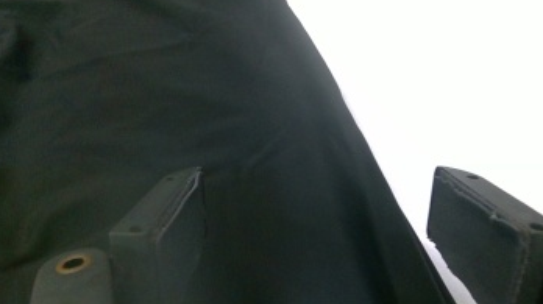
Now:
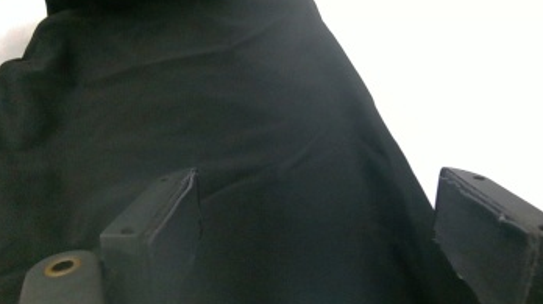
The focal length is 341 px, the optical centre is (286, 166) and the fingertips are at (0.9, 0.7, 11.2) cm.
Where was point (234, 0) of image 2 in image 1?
out of view
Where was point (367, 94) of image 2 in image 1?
[335, 86]
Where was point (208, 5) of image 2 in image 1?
out of view
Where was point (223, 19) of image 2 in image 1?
[188, 4]
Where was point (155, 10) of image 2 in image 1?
out of view
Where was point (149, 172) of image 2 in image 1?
[109, 170]
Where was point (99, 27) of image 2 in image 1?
[52, 11]
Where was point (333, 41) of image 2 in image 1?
[301, 30]
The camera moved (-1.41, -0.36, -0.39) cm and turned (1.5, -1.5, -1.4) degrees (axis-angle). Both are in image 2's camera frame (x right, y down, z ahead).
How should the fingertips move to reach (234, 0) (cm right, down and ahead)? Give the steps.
In image 1: out of view, so can't triangulate
Estimated depth: about 23.0 cm
Right of the camera = (x - centre x) * depth / focal length = (234 - 286) * 23.0 / 341 = -3.5 cm
Down from the camera = (y - centre y) * depth / focal length = (0 - 166) * 23.0 / 341 = -11.2 cm
From the fingertips = (right, down, depth) - fingertips = (-3.5, -11.2, 23.0) - (0.9, 0.7, 11.2) = (-4.4, -11.9, 11.8) cm
If I closed now, would that point be between the fingertips? no
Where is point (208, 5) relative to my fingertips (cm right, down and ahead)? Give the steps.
In image 1: out of view, so can't triangulate
Estimated depth: about 23.1 cm
Right of the camera = (x - centre x) * depth / focal length = (208 - 286) * 23.1 / 341 = -5.3 cm
Down from the camera = (y - centre y) * depth / focal length = (5 - 166) * 23.1 / 341 = -10.9 cm
From the fingertips = (right, down, depth) - fingertips = (-5.3, -10.9, 23.1) - (0.9, 0.7, 11.2) = (-6.2, -11.6, 11.9) cm
If I closed now, would that point be between the fingertips? no
